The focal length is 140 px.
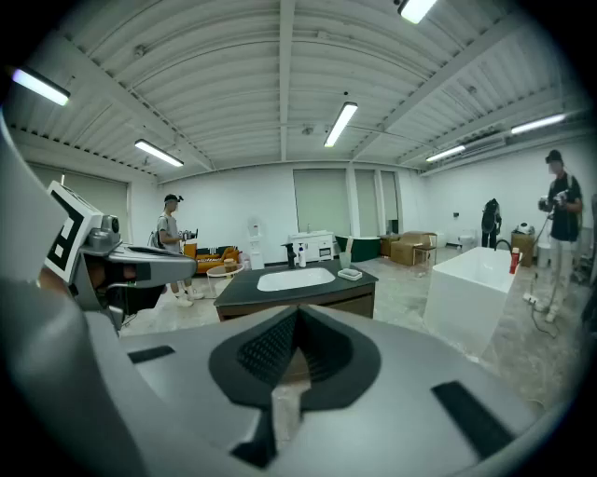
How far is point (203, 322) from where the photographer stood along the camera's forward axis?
4.192ft

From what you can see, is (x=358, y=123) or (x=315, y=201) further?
(x=315, y=201)

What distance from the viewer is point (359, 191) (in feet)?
11.901

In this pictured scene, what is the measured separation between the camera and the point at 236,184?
3228mm

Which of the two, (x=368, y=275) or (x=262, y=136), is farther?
(x=262, y=136)

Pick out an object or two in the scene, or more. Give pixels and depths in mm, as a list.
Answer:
- soap dish (351,275): 682 mm

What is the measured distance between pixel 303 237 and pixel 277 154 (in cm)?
207.2

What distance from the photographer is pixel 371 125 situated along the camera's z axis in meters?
2.040

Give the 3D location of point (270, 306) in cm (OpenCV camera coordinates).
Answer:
(-11.4, 29.4, 54.3)

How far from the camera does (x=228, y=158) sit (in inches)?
115.34

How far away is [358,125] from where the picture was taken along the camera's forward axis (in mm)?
2077

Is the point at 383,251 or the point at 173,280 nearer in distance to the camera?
the point at 173,280

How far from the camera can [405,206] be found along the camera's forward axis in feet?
11.898

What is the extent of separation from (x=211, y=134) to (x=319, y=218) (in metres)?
2.966

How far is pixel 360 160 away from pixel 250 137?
2738 mm

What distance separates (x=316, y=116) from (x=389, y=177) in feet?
10.167

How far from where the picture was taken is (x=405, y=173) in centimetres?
358.5

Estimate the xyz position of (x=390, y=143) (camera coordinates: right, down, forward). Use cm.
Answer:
(215.6, -214.7, 257.5)
